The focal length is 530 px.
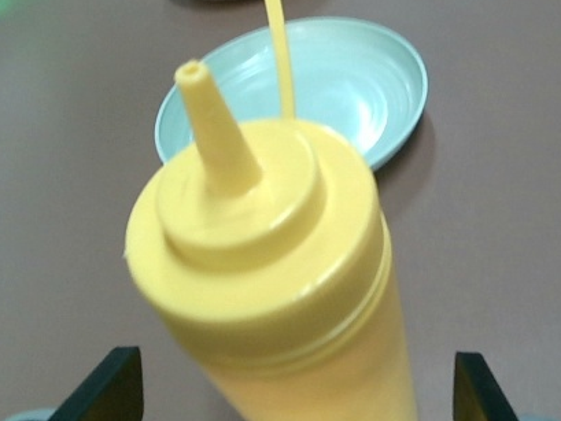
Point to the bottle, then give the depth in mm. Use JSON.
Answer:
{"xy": [273, 313], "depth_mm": 110}

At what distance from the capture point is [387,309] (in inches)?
5.31

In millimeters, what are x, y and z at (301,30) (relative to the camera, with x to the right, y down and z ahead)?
(18, -153, 443)

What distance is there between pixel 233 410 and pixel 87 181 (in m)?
0.22

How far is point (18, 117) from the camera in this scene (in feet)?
1.64

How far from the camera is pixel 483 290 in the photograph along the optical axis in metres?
0.28

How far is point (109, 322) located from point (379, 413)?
20.1 cm

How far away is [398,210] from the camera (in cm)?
32.3

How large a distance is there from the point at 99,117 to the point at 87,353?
0.23 m

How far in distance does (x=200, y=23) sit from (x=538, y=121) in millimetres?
347

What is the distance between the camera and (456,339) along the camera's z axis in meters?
0.26

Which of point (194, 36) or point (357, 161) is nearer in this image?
point (357, 161)

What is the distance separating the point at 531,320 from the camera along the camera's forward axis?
0.26 metres

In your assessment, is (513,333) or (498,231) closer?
(513,333)

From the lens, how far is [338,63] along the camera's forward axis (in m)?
0.42

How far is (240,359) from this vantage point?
0.12 metres

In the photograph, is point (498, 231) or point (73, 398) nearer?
point (73, 398)

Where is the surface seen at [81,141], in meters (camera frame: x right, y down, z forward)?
(-0.162, -0.057, 0.451)
